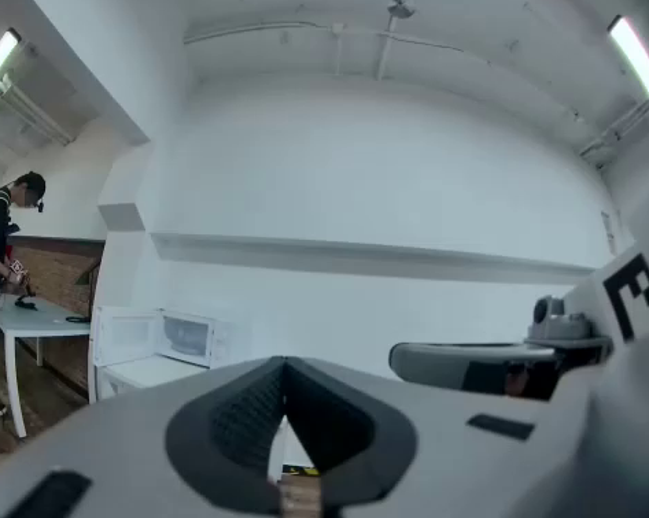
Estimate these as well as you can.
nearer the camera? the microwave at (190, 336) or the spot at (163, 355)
the spot at (163, 355)
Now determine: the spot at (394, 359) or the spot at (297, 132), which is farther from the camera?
the spot at (297, 132)
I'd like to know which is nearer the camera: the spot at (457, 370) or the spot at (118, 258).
the spot at (457, 370)
